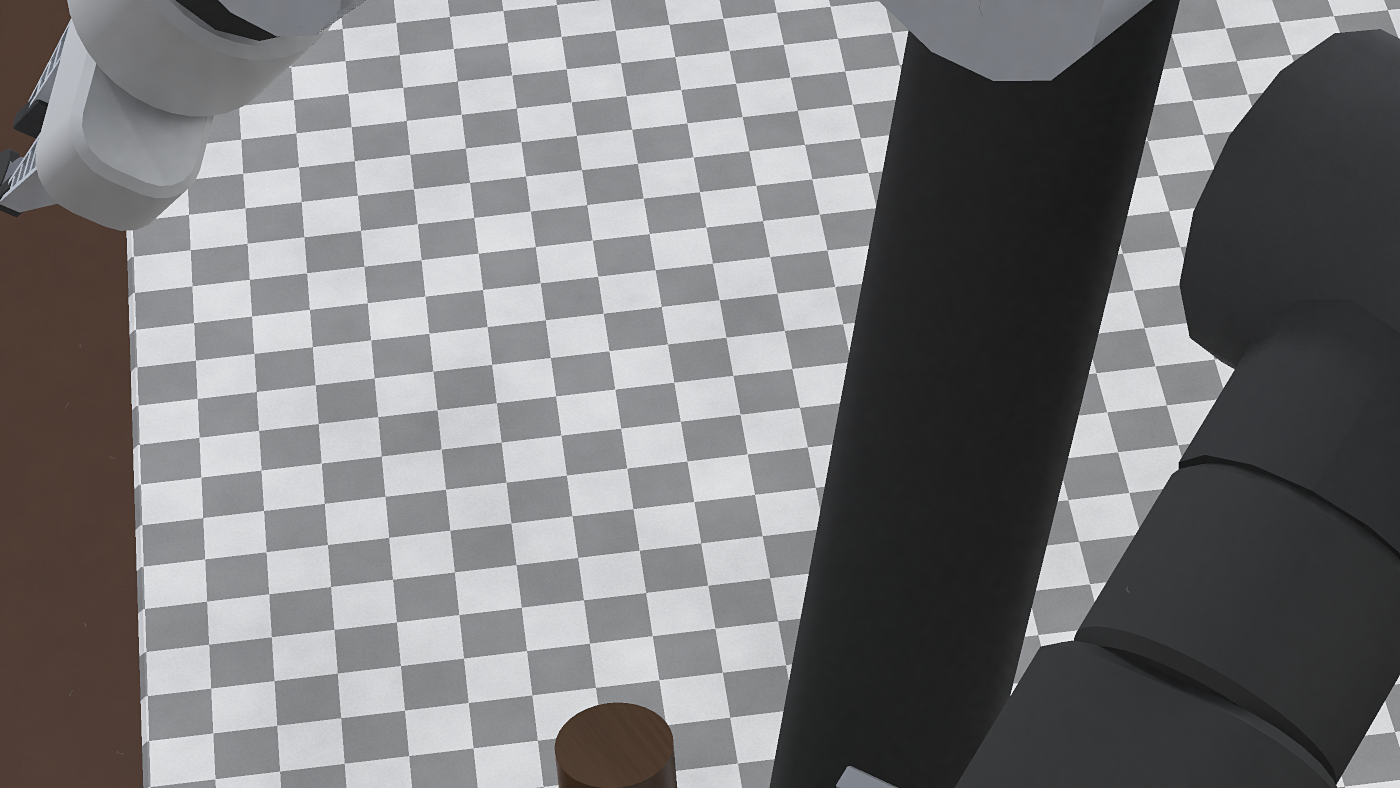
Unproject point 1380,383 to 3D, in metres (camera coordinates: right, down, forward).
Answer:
(0.144, -0.002, 0.975)

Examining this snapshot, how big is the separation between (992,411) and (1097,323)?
3.4 cm

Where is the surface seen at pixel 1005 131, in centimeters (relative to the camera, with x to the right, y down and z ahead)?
(7.1, -6.1, 107.0)

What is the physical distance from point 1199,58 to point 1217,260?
84.9cm

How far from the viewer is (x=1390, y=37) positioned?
1.029 meters

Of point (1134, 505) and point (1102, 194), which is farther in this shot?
point (1134, 505)

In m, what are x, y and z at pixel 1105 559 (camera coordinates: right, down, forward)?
(0.144, 0.059, 1.632)

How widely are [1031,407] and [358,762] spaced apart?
0.489 meters

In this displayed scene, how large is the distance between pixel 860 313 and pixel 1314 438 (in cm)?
20.6

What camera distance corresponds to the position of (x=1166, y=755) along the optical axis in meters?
0.953

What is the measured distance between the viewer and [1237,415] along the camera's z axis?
3.235 feet

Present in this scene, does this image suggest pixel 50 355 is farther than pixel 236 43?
Yes

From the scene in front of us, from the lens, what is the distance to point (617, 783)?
1144 millimetres

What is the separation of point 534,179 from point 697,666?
28.4 cm

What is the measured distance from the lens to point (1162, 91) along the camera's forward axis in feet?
6.012

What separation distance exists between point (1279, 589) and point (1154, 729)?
0.130 feet

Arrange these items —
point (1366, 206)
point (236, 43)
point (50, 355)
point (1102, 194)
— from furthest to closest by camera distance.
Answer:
point (50, 355), point (236, 43), point (1102, 194), point (1366, 206)

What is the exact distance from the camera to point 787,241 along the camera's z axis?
177.5cm

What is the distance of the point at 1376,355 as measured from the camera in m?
0.978

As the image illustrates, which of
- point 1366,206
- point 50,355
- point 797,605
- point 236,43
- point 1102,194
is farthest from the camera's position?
point 50,355

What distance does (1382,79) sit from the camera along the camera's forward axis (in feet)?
3.299

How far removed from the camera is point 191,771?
1.577m

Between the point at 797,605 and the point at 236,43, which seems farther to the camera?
the point at 797,605
